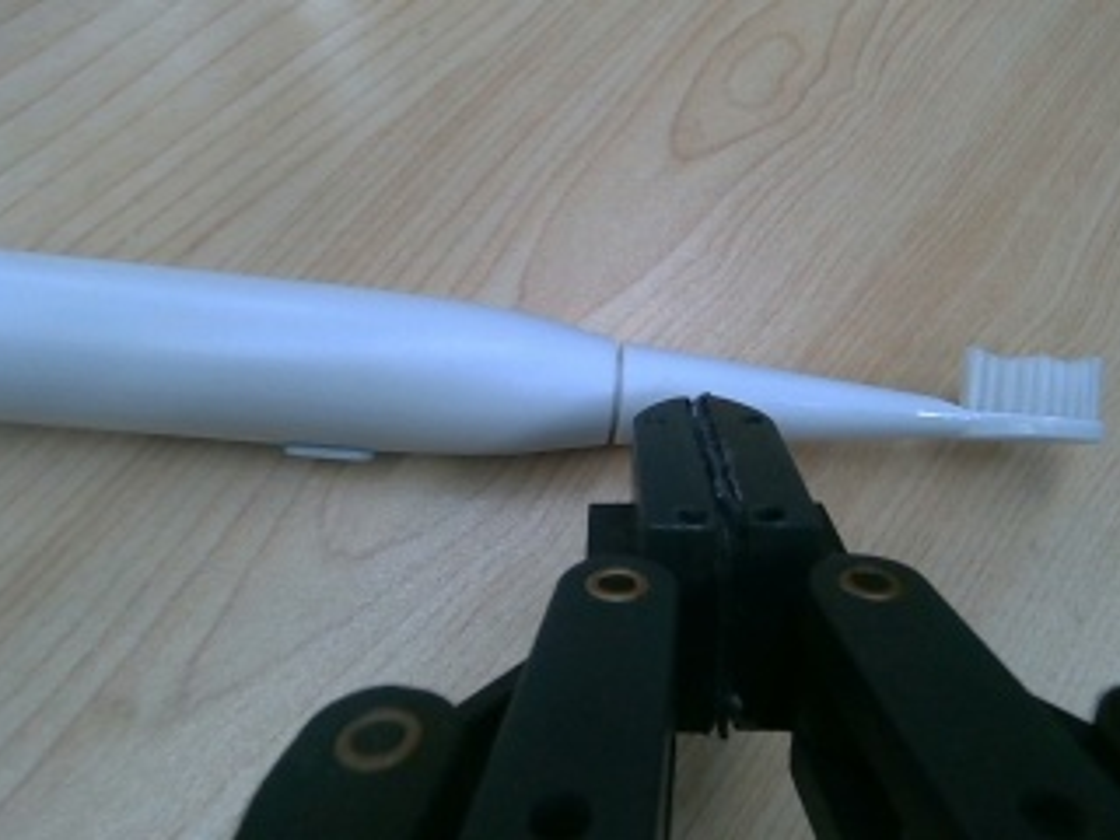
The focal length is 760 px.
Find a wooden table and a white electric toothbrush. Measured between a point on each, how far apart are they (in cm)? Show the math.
Wooden table: pixel (1009, 159), depth: about 16.2 cm
White electric toothbrush: pixel (400, 358), depth: about 10.9 cm
Difference across the image: about 12.5 cm
Depth difference = 16.2 - 10.9 = 5.3 cm
Total distance = sqrt(difference across the image^2 + depth difference^2) = sqrt(12.5^2 + 5.3^2) = 13.6 cm
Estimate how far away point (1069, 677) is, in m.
0.12
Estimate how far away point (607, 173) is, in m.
0.15
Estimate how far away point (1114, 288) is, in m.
0.15
